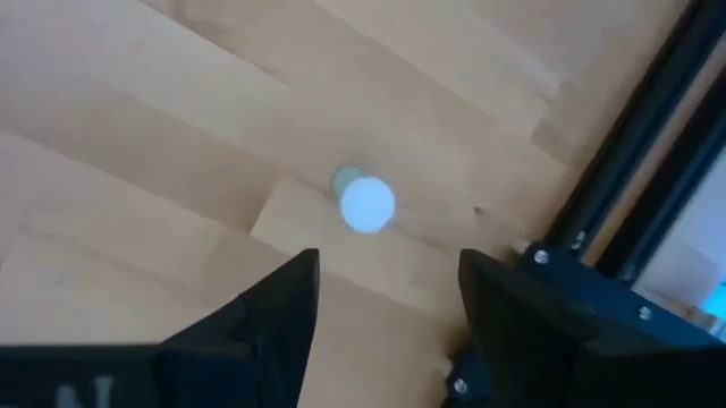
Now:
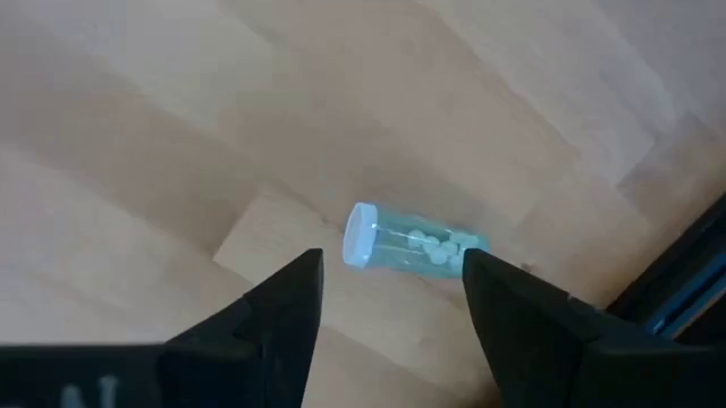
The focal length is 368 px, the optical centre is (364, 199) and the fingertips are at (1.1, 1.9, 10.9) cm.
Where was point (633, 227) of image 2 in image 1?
[548, 167]
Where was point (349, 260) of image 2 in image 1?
[346, 222]
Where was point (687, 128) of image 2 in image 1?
[567, 92]
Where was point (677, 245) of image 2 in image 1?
[583, 179]
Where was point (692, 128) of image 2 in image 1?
[568, 91]
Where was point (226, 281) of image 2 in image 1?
[259, 252]
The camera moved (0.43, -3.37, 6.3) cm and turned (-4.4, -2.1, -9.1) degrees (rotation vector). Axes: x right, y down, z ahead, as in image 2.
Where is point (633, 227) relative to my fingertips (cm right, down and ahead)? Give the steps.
In image 1: (548, 167)
Lens distortion: small
With the camera's turn undone = (548, 167) rotated by (4.4, 2.1, 9.1) degrees = (572, 169)
Shift in x = 572 - 633 = -61 px
Pixels from centre = 572 - 364 = 208 px
Depth = (focal length · move right - pixels from centre · move ahead) / shift = (368 · 0.43 - 208 · 6.3) / (-61) = (158.24 - 1310.4) / (-61) = -1152.16 / (-61) = 18.9 cm
Right of the camera ≈ 14.0 cm
Down from the camera ≈ 1.4 cm
Offset = (right, down, depth) - fingertips = (14.0, 1.4, 18.9) - (1.1, 1.9, 10.9) = (12.9, -0.5, 8.0) cm
Between the fingers? no
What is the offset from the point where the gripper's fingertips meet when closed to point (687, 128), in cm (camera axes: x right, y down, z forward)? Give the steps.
In image 1: (567, 92)
Lens distortion: small
With the camera's turn undone = (567, 92) rotated by (4.4, 2.1, 9.1) degrees = (607, 94)
Shift in x = 607 - 687 = -80 px
Pixels from centre = 607 - 364 = 243 px
Depth = (focal length · move right - pixels from centre · move ahead) / shift = (368 · 0.43 - 243 · 6.3) / (-80) = (158.24 - 1530.9) / (-80) = -1372.66 / (-80) = 17.2 cm
Right of the camera ≈ 15.4 cm
Down from the camera ≈ -3.3 cm
Offset = (right, down, depth) - fingertips = (15.4, -3.3, 17.2) - (1.1, 1.9, 10.9) = (14.3, -5.2, 6.3) cm
Between the fingers? no
